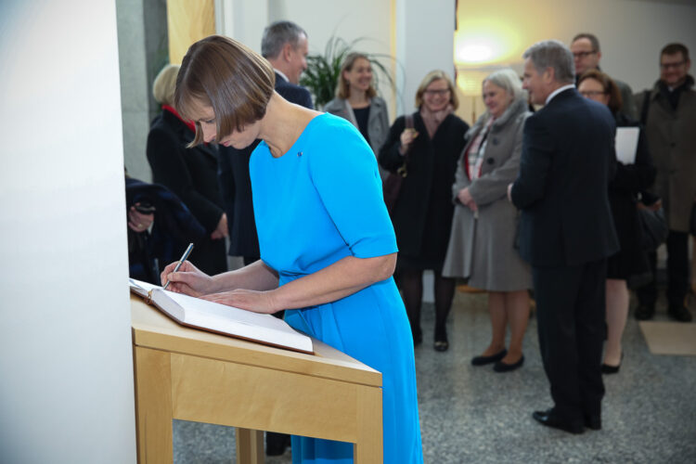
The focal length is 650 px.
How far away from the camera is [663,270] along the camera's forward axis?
5.55 metres

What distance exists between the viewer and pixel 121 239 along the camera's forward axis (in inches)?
30.6

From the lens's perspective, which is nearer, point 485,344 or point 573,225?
point 573,225

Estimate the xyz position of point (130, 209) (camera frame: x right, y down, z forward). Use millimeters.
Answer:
(-751, -78, 2240)

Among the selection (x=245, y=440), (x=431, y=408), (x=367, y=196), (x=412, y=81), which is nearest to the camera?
(x=367, y=196)

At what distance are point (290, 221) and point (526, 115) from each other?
7.85ft

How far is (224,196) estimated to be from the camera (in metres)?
2.50

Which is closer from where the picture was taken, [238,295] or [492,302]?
[238,295]

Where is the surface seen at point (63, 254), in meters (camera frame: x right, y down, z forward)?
(-0.32, 0.03, 0.72)

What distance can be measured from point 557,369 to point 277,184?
1.75 m

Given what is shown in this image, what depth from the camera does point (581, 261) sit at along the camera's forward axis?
8.02 ft

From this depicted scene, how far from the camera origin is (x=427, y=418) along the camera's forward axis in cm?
279

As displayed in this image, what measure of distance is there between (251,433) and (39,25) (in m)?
1.07

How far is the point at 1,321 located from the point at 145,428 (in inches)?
8.9

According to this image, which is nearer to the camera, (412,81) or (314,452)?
(314,452)

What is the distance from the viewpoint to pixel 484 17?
6.32 meters

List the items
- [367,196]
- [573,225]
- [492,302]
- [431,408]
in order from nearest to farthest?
[367,196]
[573,225]
[431,408]
[492,302]

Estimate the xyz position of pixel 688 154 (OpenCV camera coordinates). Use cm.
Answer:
(226, -51, 431)

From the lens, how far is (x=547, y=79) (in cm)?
246

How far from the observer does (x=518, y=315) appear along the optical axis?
3387mm

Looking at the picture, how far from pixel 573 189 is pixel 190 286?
167 cm

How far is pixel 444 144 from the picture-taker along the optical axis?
12.0ft

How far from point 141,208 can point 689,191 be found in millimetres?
3674
